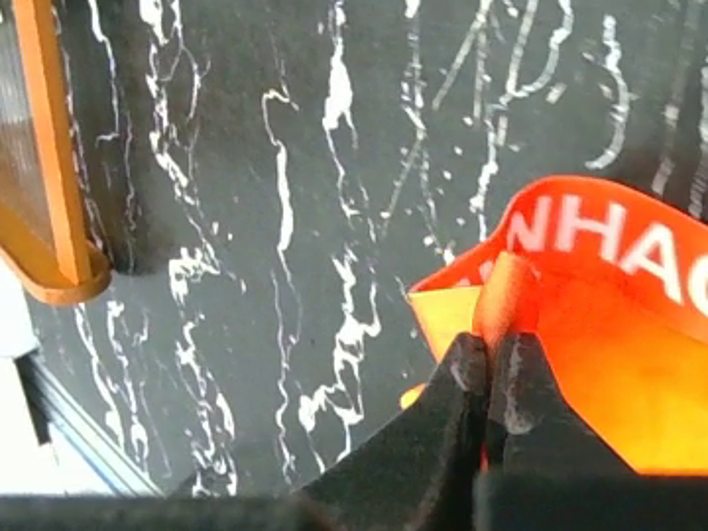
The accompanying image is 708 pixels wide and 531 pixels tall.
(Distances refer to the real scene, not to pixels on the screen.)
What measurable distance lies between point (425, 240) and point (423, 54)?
0.205ft

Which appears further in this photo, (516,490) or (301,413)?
(301,413)

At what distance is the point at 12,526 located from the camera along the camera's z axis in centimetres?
3.7

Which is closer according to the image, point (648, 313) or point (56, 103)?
point (648, 313)

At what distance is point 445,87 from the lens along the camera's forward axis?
0.25 m

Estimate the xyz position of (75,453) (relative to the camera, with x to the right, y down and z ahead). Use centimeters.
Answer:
(-22.0, 15.3, 76.0)

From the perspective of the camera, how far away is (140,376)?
21.98 inches

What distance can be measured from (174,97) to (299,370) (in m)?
0.13

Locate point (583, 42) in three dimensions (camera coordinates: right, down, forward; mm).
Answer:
(56, -55, 203)

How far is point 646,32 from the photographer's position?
187 mm

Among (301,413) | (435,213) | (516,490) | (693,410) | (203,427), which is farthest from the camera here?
(203,427)

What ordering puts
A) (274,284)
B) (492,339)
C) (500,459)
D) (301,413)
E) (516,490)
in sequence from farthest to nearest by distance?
(301,413)
(274,284)
(492,339)
(500,459)
(516,490)

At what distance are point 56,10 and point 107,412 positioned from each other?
0.29m

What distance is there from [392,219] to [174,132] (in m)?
0.15

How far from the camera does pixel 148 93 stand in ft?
1.33

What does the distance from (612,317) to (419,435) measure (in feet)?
0.40

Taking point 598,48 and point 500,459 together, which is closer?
point 500,459

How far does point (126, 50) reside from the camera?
0.41 meters

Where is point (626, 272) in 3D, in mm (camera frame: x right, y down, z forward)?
(67, 2, 202)

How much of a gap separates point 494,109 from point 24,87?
1.008ft

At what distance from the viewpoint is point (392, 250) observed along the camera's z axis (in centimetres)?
30.0

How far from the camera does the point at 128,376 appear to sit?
1.890ft

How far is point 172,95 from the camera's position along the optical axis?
0.39 meters
